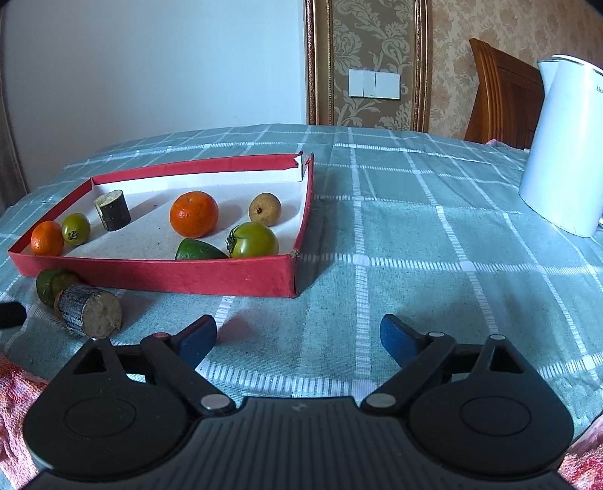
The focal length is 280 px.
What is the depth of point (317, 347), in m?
0.149
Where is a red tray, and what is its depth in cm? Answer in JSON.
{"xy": [188, 277], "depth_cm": 16.8}
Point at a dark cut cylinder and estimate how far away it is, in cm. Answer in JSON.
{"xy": [88, 309], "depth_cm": 13.4}
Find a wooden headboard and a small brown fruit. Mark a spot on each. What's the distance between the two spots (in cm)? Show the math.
Wooden headboard: pixel (501, 90), depth ≈ 70.2 cm
Small brown fruit: pixel (264, 209), depth ≈ 23.4 cm
Offset in the image plane ≈ 94.6 cm
Depth offset = 70.2 − 23.4 = 46.8 cm
Distance = √(offset in the image plane² + depth offset²) = √(94.6² + 46.8²) = 105.5 cm
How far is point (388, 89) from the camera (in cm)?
75.5
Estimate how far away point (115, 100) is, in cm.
71.8
